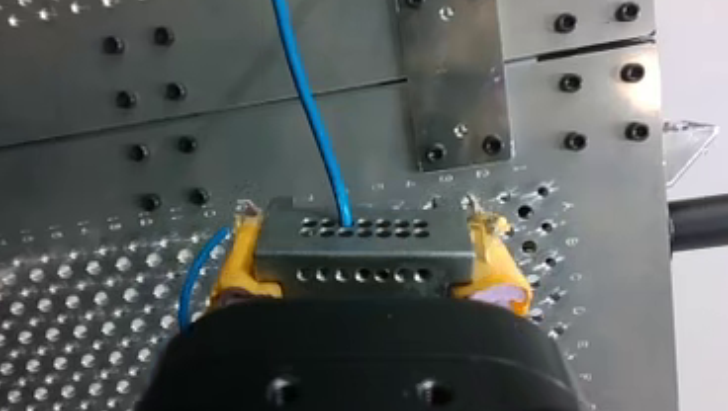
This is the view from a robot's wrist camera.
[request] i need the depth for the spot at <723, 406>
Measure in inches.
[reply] 14.3 inches
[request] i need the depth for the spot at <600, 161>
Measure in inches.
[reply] 12.4 inches
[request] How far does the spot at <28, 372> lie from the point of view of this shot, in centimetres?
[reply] 39.2 centimetres
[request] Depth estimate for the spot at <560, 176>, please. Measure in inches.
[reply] 12.6 inches
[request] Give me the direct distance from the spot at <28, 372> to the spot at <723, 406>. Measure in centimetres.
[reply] 44.2 centimetres
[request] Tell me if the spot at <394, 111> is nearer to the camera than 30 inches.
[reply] yes
